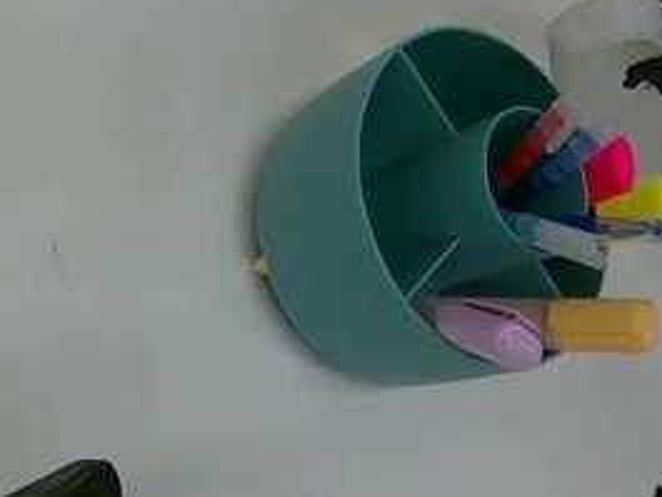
the spot at column 408, row 1 depth from viewpoint = 55.3 cm
camera proximity the spot at column 430, row 488 vs the spot at column 468, row 183 = the spot at column 468, row 183
measured depth of the spot at column 400, row 113 = 42.1 cm
depth to the spot at column 530, row 68 = 45.3 cm
the spot at column 298, row 246 camera distance = 41.1 cm
